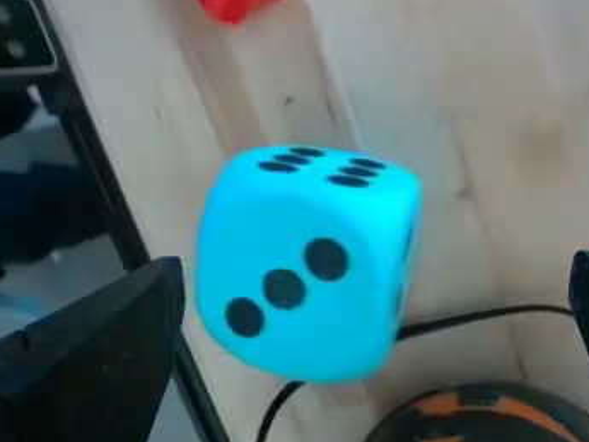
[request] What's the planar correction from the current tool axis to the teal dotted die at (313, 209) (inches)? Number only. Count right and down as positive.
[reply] (-0.8, 0.8)
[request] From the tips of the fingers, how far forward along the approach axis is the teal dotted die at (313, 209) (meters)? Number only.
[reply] 0.093
